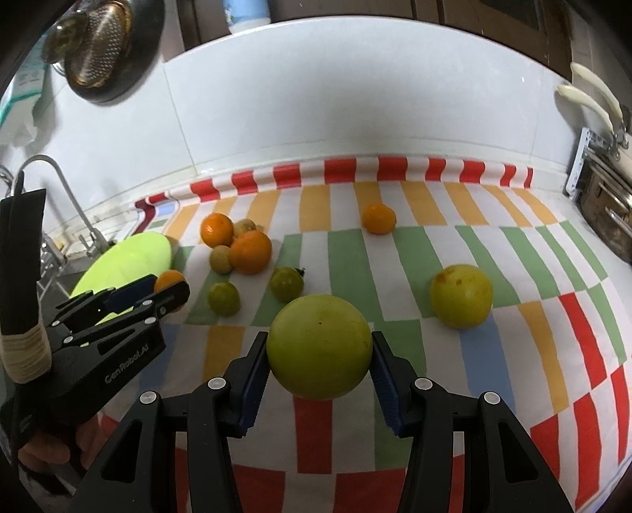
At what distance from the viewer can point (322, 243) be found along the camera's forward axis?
0.828 feet

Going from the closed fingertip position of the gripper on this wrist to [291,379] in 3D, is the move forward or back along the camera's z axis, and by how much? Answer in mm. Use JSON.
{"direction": "back", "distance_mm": 38}

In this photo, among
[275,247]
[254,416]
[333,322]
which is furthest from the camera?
[275,247]

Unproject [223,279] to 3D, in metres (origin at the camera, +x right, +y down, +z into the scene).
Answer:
(-0.097, 0.009, 0.233)

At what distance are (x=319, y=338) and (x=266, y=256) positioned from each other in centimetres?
14.6

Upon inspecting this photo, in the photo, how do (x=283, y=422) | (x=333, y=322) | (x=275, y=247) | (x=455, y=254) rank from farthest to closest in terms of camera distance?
(x=275, y=247), (x=455, y=254), (x=283, y=422), (x=333, y=322)

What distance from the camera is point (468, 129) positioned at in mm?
274

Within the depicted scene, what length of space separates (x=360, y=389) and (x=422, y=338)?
6.1cm

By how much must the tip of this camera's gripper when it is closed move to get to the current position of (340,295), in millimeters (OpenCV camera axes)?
(17, -16, 75)

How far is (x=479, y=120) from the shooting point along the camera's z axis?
0.259 metres

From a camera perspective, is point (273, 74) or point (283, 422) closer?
point (283, 422)

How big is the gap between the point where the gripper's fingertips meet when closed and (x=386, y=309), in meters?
0.081

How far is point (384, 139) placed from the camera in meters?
0.307

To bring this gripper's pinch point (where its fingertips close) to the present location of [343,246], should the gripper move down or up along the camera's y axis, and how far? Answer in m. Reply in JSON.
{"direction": "up", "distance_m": 0.061}

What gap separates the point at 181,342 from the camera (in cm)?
18.6

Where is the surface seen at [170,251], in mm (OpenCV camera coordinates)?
(-176, -23, 247)

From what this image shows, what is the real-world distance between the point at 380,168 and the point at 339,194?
2.86 inches

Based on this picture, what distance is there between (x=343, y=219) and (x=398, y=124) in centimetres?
17.1

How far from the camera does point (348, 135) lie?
305 mm

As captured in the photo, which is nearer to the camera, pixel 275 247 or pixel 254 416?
pixel 254 416

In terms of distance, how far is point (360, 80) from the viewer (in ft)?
0.797

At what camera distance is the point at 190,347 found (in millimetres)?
183

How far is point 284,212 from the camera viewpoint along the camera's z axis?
301 mm

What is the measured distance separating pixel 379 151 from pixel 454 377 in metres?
0.301

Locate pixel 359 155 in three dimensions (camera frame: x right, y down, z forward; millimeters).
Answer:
(56, -162, 311)

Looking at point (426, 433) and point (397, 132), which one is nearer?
point (426, 433)

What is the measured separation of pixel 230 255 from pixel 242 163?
0.189 metres
